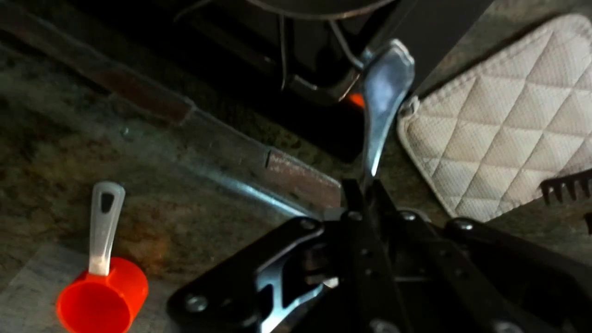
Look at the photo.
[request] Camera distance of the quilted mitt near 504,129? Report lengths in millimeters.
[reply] 374 millimeters
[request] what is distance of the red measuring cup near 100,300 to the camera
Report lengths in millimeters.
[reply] 250 millimeters
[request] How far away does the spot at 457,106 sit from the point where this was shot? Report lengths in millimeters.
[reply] 359 millimeters
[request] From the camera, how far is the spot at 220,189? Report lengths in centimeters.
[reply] 23.4 centimeters
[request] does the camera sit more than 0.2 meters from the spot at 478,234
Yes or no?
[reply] no
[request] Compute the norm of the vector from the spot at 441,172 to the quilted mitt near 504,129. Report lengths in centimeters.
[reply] 8.0 centimeters
